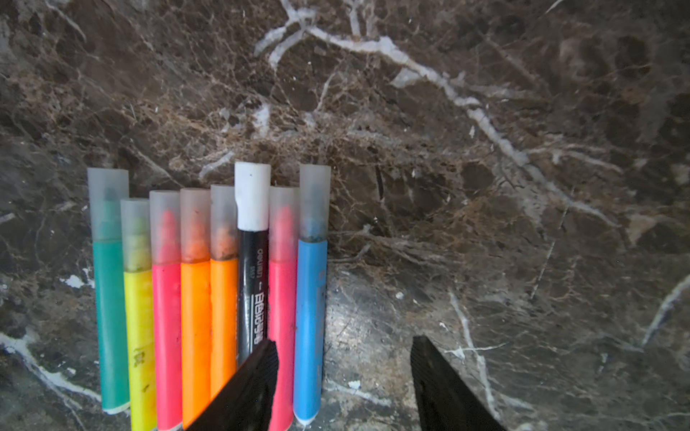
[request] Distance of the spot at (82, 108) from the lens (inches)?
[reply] Close to 5.1in.
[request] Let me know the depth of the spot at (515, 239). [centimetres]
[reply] The camera is 12.6cm from the spot at (515, 239).
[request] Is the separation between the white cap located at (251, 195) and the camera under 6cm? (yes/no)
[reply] No.
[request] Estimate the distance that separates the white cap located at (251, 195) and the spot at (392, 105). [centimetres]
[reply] approx 8.2cm
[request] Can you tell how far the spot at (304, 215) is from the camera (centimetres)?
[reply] Looks like 12.4cm.
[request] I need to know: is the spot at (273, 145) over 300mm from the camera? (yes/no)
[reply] No.
